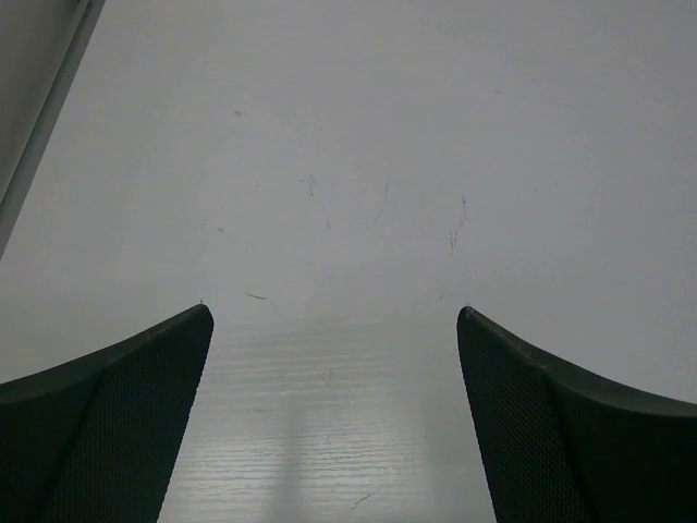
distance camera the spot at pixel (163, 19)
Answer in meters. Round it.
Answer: Its depth is about 0.41 meters.
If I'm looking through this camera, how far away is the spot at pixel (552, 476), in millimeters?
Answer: Approximately 78 millimeters.
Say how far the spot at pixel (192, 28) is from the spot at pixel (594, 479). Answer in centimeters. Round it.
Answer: About 46 centimeters, straight-line.
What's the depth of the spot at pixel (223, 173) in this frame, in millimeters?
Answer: Estimated at 306 millimeters.
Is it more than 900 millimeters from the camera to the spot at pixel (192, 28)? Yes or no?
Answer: no
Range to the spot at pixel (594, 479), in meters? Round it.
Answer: Depth: 0.07 meters.
